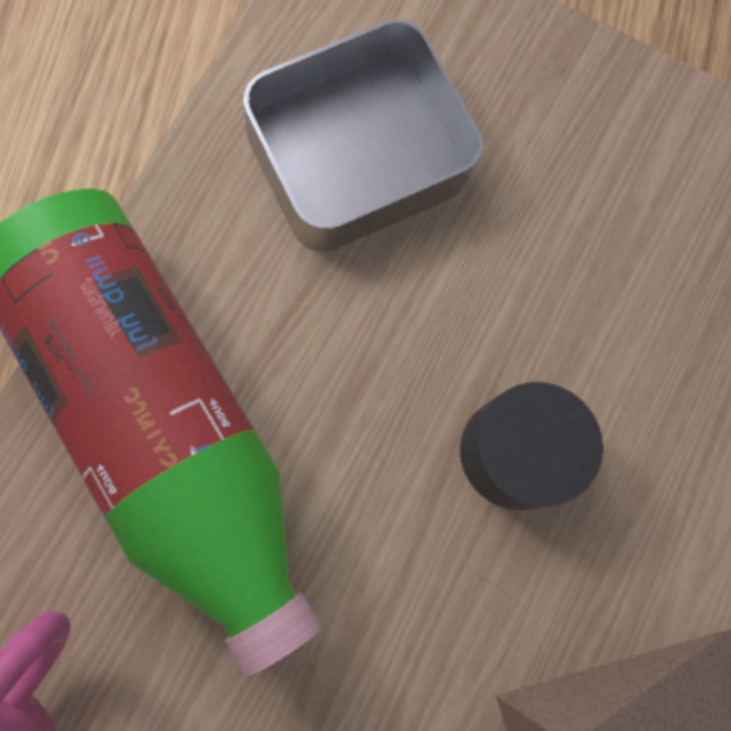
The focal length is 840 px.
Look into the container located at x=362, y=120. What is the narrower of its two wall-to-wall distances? approximately 6.7 cm
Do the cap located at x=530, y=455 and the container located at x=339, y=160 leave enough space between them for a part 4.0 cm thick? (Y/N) Y
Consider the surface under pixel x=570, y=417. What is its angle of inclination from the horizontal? approximately 0°
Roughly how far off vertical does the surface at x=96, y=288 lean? approximately 75°
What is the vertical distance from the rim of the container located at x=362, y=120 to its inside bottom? approximately 2.5 cm
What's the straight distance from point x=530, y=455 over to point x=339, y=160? approximately 14.3 cm
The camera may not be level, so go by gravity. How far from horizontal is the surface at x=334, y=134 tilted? approximately 0°
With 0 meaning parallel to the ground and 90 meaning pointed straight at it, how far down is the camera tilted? approximately 77°
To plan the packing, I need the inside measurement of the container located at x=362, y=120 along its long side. approximately 7.5 cm
